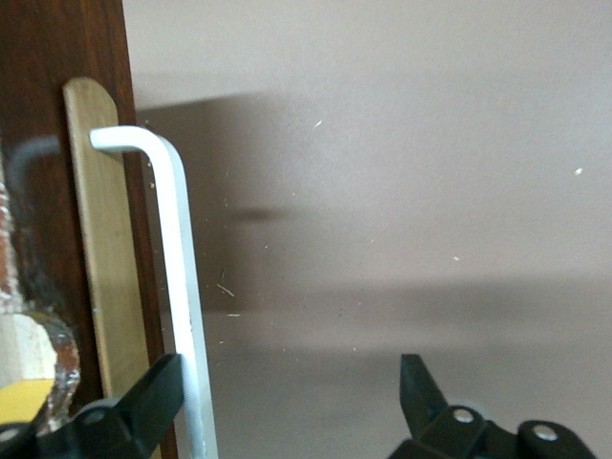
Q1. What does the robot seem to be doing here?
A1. It seems to be reaching for a handle, perhaps to open or close a door or drawer.

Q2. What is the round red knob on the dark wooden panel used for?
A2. There's no round red knob; it's a long, pale bar handle.

Q3. Please compare pixel 529,128 and pixel 206,304 and say which is nearer to the camera.
A3. Pixel 529,128.

Q4. Could you estimate how far the white handle at 183,268 is from the camera?
A4. 13.9 cm.

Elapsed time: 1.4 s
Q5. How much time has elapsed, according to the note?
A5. 1.4 seconds

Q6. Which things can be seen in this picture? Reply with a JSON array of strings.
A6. ["white bar handle", "light wooden strip", "dark brown wooden panel", "black gripper fingers", "plain greyish surface with small specks", "yellow and white patch at the left edge"]

Q7. how far away is pixel 245,309 from the camera in this shot
A7. 29.6 cm.

